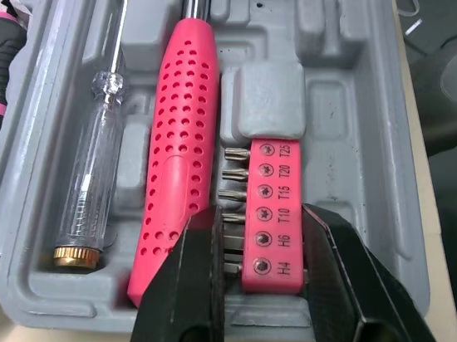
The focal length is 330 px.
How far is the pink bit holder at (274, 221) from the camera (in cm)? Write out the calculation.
Actual span ≈ 4.7 cm
Opposite edges: (272, 292), (277, 140)
Apparent span = sqrt((277 - 272)^2 + (292 - 140)^2) = 152 px
Distance = focal length * actual span / apparent span = 330 * 4.7 / 152 = 10.2 cm
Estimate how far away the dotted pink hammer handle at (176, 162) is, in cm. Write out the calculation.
Actual span ≈ 2.0 cm
Opposite edges: (149, 159), (212, 168)
Apparent span = sqrt((212 - 149)^2 + (168 - 159)^2) = 64 px
Distance = focal length * actual span / apparent span = 330 * 2.0 / 64 = 10.3 cm
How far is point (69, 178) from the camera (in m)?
0.101
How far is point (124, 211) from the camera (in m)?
0.109
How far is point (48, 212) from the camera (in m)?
0.092
